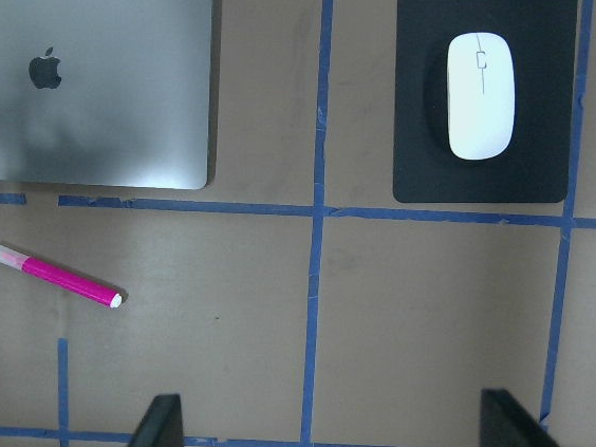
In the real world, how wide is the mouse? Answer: About 6 centimeters
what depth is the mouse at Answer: About 43 centimeters
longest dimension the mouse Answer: About 11 centimeters
